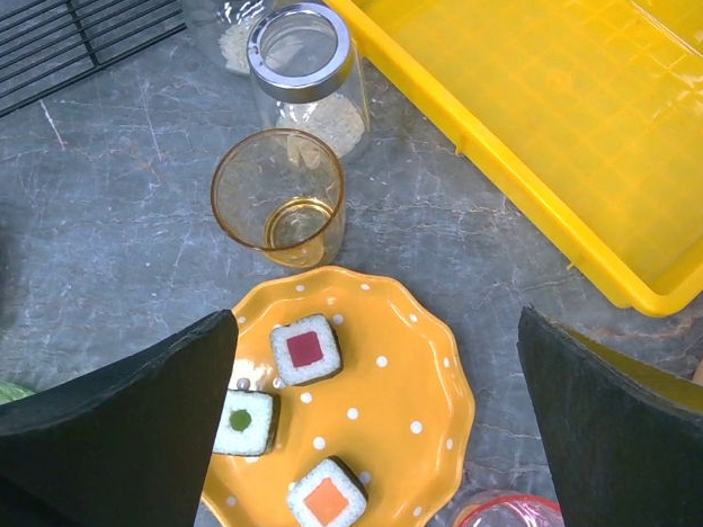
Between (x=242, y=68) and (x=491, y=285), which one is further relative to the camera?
(x=242, y=68)

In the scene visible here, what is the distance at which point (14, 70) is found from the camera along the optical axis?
46.1cm

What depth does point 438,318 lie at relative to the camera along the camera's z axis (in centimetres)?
36.0

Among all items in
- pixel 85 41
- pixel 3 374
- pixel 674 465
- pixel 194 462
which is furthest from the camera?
pixel 85 41

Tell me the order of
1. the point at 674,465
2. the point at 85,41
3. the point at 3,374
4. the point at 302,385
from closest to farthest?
1. the point at 674,465
2. the point at 302,385
3. the point at 3,374
4. the point at 85,41

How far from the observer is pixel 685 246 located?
13.96 inches

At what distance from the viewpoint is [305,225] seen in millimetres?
392

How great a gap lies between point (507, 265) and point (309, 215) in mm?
160

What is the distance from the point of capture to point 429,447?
0.325m

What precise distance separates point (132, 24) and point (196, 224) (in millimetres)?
219

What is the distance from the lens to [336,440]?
1.092 ft

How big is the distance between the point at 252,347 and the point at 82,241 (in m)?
0.175

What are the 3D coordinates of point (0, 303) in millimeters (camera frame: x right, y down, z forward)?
(-277, 32, 399)

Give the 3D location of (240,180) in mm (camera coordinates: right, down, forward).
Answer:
(-75, -56, 334)

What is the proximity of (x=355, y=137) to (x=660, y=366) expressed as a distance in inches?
10.99

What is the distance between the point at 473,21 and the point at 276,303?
305 mm

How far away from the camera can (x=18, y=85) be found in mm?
456

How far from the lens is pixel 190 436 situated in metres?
0.117

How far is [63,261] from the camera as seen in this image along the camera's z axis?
40.4 cm

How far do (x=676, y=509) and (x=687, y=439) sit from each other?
12 mm

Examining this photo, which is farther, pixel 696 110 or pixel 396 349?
pixel 696 110

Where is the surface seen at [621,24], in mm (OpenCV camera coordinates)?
(239, -212, 414)

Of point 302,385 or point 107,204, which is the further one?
point 107,204
